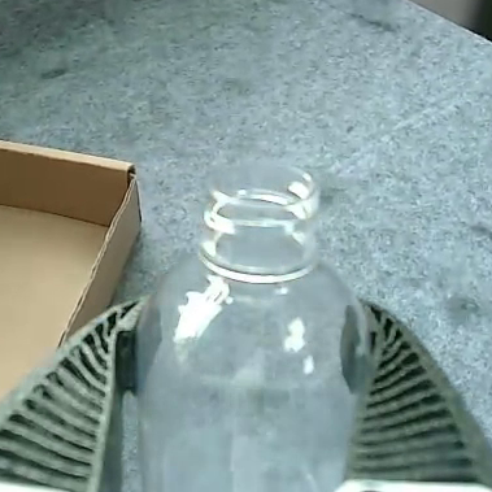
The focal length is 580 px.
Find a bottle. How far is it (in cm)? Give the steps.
Pixel: (252, 338)
Opposite edges: (136, 338), (368, 338)
Apparent size = 368 - 136 = 232 px
Physical size ≈ 4.4 cm
Depth = focal length · physical size / apparent size = 580 · 4.4 / 232 = 11.0 cm
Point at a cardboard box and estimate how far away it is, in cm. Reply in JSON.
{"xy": [18, 253], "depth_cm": 29.2}
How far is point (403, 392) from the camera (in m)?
0.096
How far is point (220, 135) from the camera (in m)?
0.353
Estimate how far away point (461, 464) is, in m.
0.081
